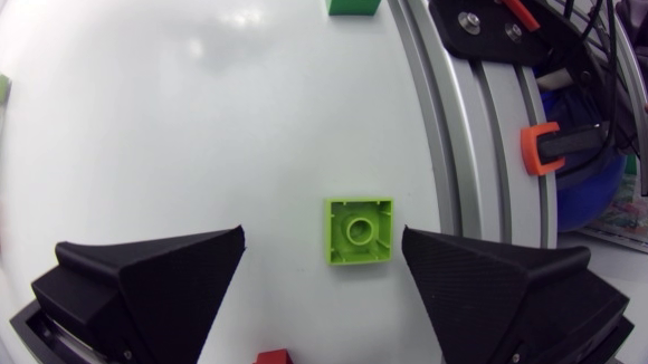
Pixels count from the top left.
[INFO] pixel (469,112)-pixel (297,326) closer to camera: pixel (469,112)
[INFO] deeper object, pixel (215,111) vs pixel (187,259): pixel (215,111)
[INFO] which nearer pixel (279,326) or pixel (465,259): pixel (465,259)
[INFO] camera-to-pixel (240,50) distance: 13 cm
